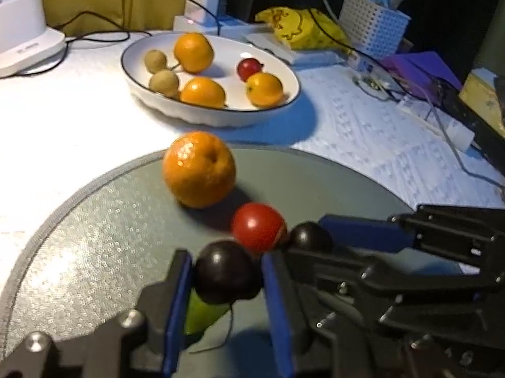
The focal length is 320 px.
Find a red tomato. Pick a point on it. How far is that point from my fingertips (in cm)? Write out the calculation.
Where the fingertips would meet: pixel (224, 264), depth ≈ 13.1 cm
Red tomato: pixel (257, 227), depth ≈ 15.9 cm
Forward = object depth − fingertip depth = 15.9 − 13.1 = 2.8 cm
Right of the fingertips ≈ 1.7 cm
Down from the fingertips ≈ -1.2 cm
Total distance = √(forward² + right² + down²) = √(2.8² + 1.7² + (-1.2)²) = 3.5 cm
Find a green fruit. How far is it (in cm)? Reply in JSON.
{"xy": [154, 58], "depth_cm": 29.2}
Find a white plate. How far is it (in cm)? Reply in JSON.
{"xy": [237, 114], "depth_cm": 23.6}
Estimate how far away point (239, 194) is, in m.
0.210
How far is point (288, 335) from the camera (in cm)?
7.2
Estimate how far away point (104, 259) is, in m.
0.154
